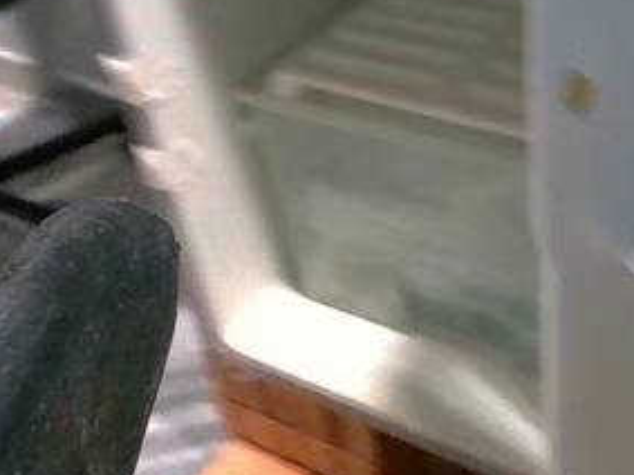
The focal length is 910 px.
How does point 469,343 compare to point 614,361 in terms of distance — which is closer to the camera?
point 614,361

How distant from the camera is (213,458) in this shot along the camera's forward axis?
1.044 metres

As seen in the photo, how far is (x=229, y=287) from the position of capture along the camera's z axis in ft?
2.722

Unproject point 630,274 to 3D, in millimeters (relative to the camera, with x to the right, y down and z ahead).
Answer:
(117, 14, 329)

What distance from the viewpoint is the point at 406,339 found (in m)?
0.808

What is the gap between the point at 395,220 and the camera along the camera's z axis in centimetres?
73.6

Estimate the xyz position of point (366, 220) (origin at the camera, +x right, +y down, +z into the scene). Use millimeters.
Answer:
(42, -15, 756)

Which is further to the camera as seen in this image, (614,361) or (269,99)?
(269,99)

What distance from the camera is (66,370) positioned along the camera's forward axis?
0.249 ft

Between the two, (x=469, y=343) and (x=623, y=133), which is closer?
(x=623, y=133)

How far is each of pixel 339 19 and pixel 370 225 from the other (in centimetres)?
18.6

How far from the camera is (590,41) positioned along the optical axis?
0.284 metres

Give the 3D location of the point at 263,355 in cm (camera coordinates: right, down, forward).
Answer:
(-4.7, 10.5, 83.6)

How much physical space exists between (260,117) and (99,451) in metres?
0.676

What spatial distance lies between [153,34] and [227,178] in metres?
0.152

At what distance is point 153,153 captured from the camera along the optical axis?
72.1 cm

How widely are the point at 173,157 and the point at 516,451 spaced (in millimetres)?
355

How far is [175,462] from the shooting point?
1.051m

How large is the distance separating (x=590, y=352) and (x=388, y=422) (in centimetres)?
41.6

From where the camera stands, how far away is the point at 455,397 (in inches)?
29.64
